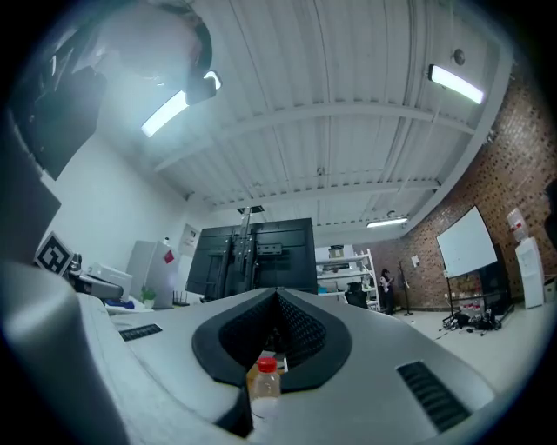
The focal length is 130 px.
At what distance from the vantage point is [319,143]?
1.953 metres

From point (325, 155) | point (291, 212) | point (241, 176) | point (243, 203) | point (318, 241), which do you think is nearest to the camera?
point (325, 155)

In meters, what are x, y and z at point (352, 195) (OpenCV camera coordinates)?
(1.687, -0.608, 2.777)

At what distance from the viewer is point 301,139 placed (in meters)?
1.913

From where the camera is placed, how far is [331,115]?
4.535 feet

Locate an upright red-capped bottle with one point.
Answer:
(264, 386)

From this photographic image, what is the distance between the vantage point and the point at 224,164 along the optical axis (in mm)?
2348

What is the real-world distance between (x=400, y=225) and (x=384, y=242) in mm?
1257

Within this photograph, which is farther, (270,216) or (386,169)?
(270,216)

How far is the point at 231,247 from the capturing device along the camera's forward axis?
1.184 meters

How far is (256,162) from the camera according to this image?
231.5 cm

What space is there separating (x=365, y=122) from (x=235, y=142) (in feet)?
6.914

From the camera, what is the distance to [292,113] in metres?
1.426

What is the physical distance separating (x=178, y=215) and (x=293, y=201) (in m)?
2.675

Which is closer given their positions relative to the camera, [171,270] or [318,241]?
[171,270]

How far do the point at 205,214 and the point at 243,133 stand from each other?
7.532 ft

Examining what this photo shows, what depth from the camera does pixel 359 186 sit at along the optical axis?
266.1 centimetres

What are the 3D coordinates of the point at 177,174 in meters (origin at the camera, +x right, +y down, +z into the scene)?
(-2.265, -1.064, 2.447)
